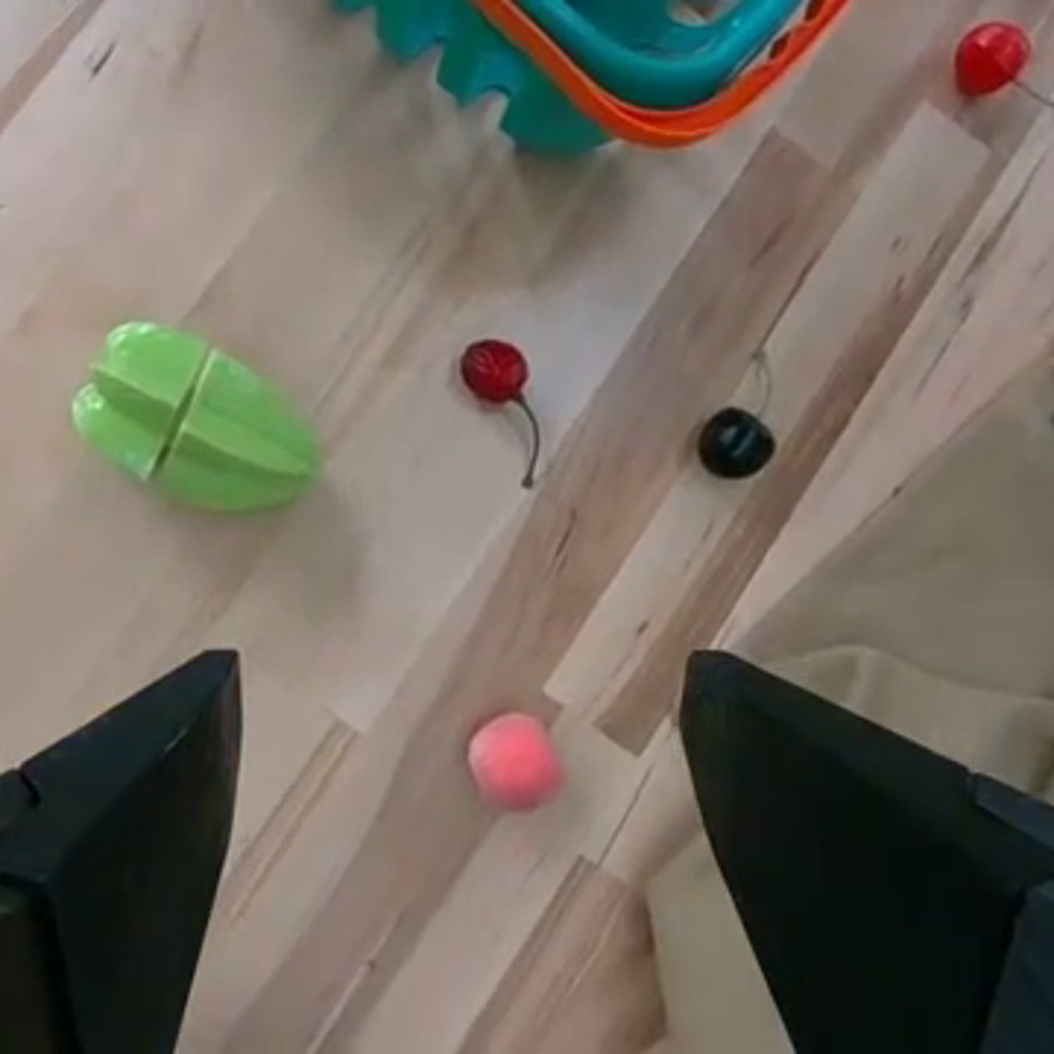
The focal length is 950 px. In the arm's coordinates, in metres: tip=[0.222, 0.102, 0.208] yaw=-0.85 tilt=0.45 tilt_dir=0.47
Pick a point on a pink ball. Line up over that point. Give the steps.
Pink ball: at (513, 765)
Spot straight below the gripper: (350, 645)
Error right in the picture ≈ 0.053 m
Error up in the picture ≈ -0.040 m
Picture right, in the arm's axes = (cos(yaw), sin(yaw)) = (cos(-0.85), sin(-0.85)) = (0.660, -0.751)
Picture up, in the arm's axes = (-sin(yaw), cos(yaw)) = (0.751, 0.660)
Move = error right × picture right + error up × picture up = 0.053 × (0.660, -0.751) + (-0.040) × (0.751, 0.660) = (0.005, -0.066) m
New position = tip + move = (0.222, 0.102) + (0.005, -0.066) = (0.227, 0.036) m
Length of the move = √(0.005² + (-0.066)²) = 0.066 m
Lined up before moving (within 0.02 m)? 0.066 ≥ 0.02, so no
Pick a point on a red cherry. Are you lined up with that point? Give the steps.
Red cherry: at (493, 373)
Spot straight below the gripper: (350, 645)
Error right in the picture ≈ 0.049 m
Error up in the picture ≈ 0.095 m
Picture right, in the arm's axes = (cos(yaw), sin(yaw)) = (cos(-0.85), sin(-0.85)) = (0.660, -0.751)
Picture up, in the arm's axes = (-sin(yaw), cos(yaw)) = (0.751, 0.660)
Move = error right × picture right + error up × picture up = 0.049 × (0.660, -0.751) + 0.095 × (0.751, 0.660) = (0.104, 0.026) m
New position = tip + move = (0.222, 0.102) + (0.104, 0.026) = (0.326, 0.128) m
Length of the move = √(0.104² + 0.026²) = 0.107 m
Lined up (within 0.02 m)? 0.107 ≥ 0.02, so no
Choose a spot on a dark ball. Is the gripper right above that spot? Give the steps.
Dark ball: at (733, 440)
Spot straight below the gripper: (350, 645)
Error right in the picture ≈ 0.137 m
Error up in the picture ≈ 0.073 m
Picture right, in the arm's axes = (cos(yaw), sin(yaw)) = (cos(-0.85), sin(-0.85)) = (0.660, -0.751)
Picture up, in the arm's axes = (-sin(yaw), cos(yaw)) = (0.751, 0.660)
Move = error right × picture right + error up × picture up = 0.137 × (0.660, -0.751) + 0.073 × (0.751, 0.660) = (0.145, -0.055) m
New position = tip + move = (0.222, 0.102) + (0.145, -0.055) = (0.367, 0.047) m
Length of the move = √(0.145² + (-0.055)²) = 0.155 m
Lined up (within 0.02 m)? 0.155 ≥ 0.02, so no
